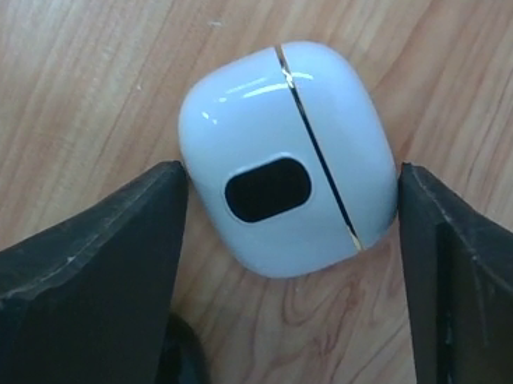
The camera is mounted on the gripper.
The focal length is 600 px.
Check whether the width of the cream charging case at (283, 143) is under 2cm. no
